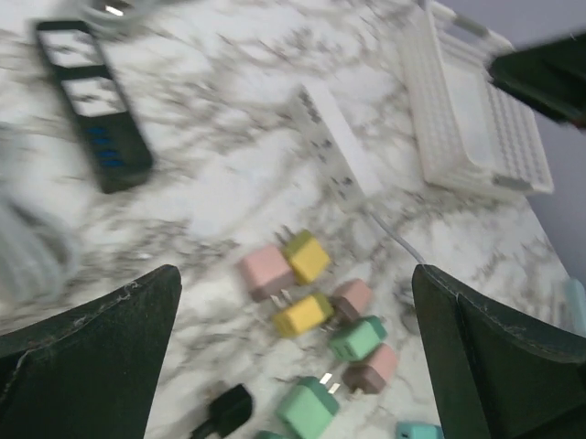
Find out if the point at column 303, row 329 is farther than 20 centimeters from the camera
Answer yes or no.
Yes.
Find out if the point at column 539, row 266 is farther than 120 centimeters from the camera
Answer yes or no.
No.
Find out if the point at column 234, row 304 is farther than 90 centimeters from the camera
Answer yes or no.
No.
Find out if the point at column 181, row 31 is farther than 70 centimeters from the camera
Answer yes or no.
No.
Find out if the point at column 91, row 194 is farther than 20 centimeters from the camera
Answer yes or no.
Yes.
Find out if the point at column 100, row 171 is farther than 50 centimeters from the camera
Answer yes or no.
No.
